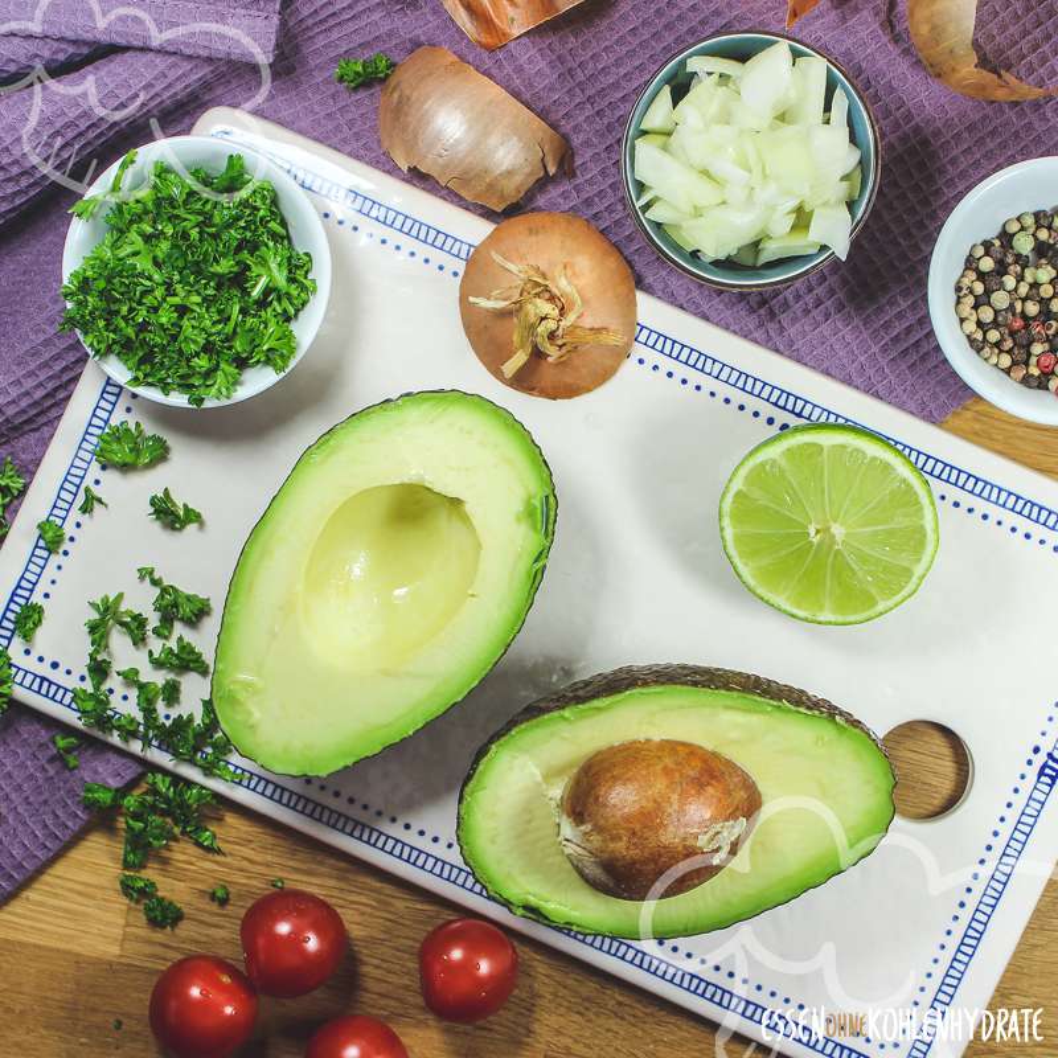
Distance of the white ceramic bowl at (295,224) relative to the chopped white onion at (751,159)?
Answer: approx 11.4 cm
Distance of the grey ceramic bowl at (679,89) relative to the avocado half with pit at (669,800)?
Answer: approx 18.2 cm
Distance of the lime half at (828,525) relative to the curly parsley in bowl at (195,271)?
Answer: approx 16.7 cm
